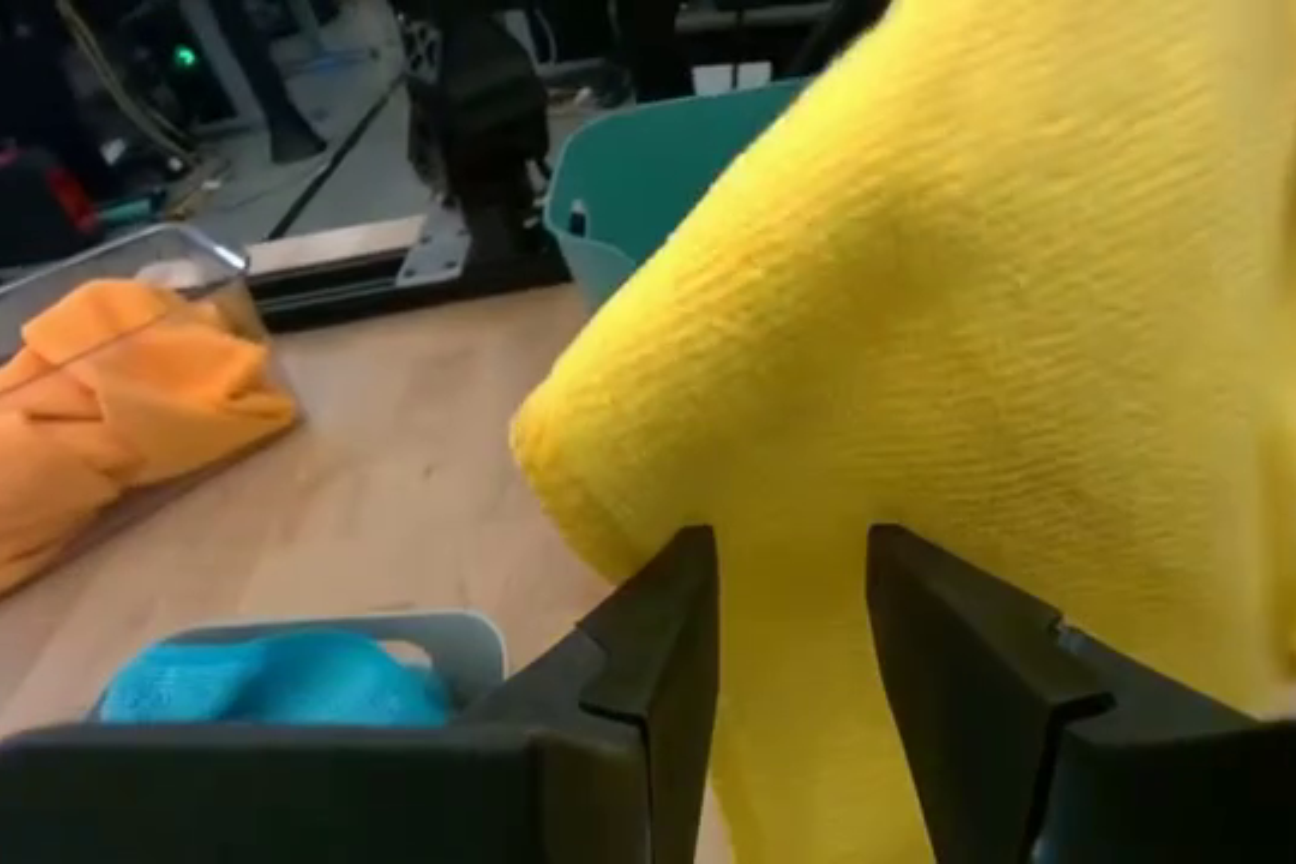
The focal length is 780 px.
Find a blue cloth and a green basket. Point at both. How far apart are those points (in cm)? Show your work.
Blue cloth: at (306, 675), depth ≈ 23.6 cm
Green basket: at (642, 164), depth ≈ 48.5 cm
Offset in the image plane ≈ 25.6 cm
Depth offset = 48.5 − 23.6 = 24.9 cm
Total distance = √(offset in the image plane² + depth offset²) = √(25.6² + 24.9²) = 35.7 cm
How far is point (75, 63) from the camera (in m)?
3.54
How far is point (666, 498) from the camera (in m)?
0.11
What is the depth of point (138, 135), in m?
3.66
